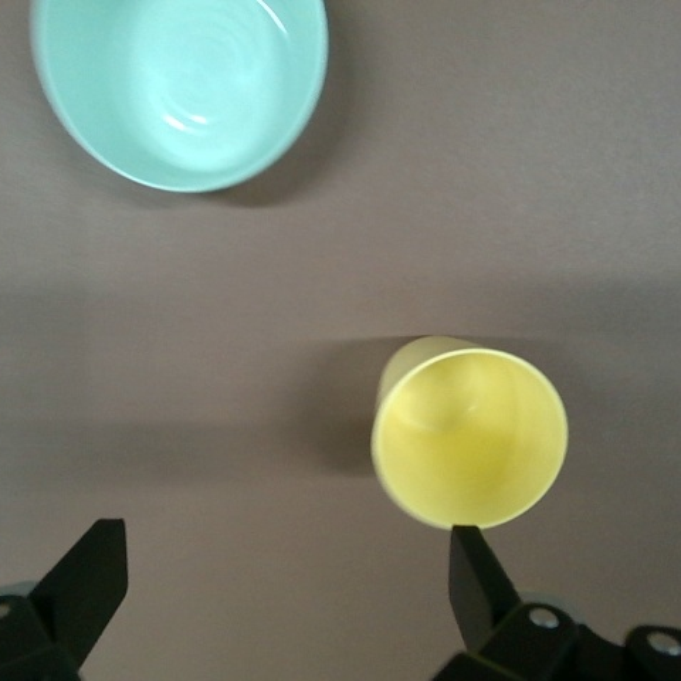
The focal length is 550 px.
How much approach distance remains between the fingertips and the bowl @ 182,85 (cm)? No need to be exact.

12 cm

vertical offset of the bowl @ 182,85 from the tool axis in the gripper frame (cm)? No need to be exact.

18 cm up

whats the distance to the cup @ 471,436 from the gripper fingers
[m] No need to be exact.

0.15 m

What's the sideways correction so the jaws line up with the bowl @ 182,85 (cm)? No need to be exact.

6 cm to the left

